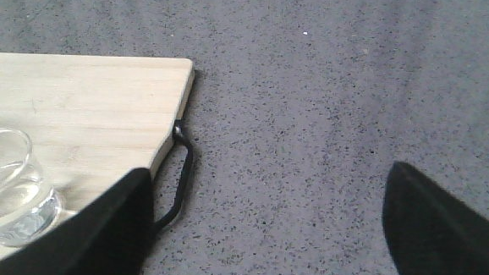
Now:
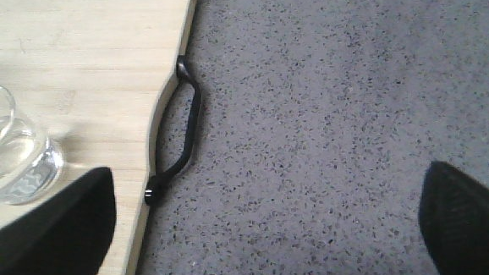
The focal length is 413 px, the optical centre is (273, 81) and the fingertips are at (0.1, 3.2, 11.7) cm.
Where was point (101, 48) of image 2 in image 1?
[106, 111]
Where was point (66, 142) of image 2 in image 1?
[66, 191]
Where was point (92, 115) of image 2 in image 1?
[92, 168]
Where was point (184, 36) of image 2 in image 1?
[181, 103]
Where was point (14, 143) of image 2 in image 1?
[19, 188]
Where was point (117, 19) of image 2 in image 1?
[123, 86]
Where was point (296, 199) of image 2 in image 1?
[276, 253]
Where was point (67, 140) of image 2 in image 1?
[66, 190]
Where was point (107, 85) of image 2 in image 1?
[109, 143]
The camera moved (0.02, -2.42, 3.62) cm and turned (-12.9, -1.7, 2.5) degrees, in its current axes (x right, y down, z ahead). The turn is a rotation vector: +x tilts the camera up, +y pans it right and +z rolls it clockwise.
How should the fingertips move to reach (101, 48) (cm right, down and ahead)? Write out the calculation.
Match in image 1: (106, 111)
Lens distortion: small, but the point shifts too little to triangulate reliably
Depth by eye ~ 32.0 cm
Right of the camera = (x - centre x) * depth / focal length = (101 - 273) * 32.0 / 413 = -13.3 cm
Down from the camera = (y - centre y) * depth / focal length = (48 - 81) * 32.0 / 413 = -2.6 cm
From the fingertips = (right, down, depth) - fingertips = (-13.3, -2.6, 32.0) - (0.1, 3.2, 11.7) = (-13.4, -5.8, 20.3) cm
Is that point where the fingertips would close? no
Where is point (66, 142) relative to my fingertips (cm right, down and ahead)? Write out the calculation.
Match in image 1: (66, 191)
Lens distortion: small
Without the rotation = (66, 191) rotated by (12.9, 1.7, -2.5) degrees = (91, 103)
Parallax in y = 103 - 142 = -39 px
Pixels from centre = 103 - 81 = 22 px
Depth = (focal length * move down - pixels from centre * move ahead) / parallax = (413 * (-2.42) - 22 * 3.62) / (-39) = (-999.46 - 79.64) / (-39) = -1079.1 / (-39) = 27.7 cm
Right of the camera = (x - centre x) * depth / focal length = (66 - 273) * 27.7 / 413 = -13.9 cm
Down from the camera = (y - centre y) * depth / focal length = (142 - 81) * 27.7 / 413 = 4.1 cm
From the fingertips = (right, down, depth) - fingertips = (-13.9, 4.1, 27.7) - (0.1, 3.2, 11.7) = (-14.0, 0.9, 16.0) cm
Is that point where the fingertips would close? no
